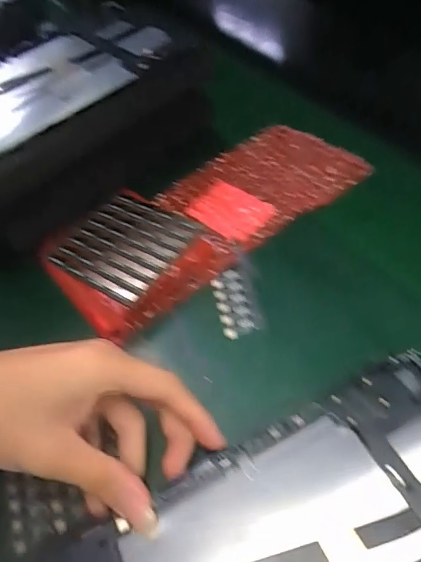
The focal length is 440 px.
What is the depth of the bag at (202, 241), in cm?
40.9
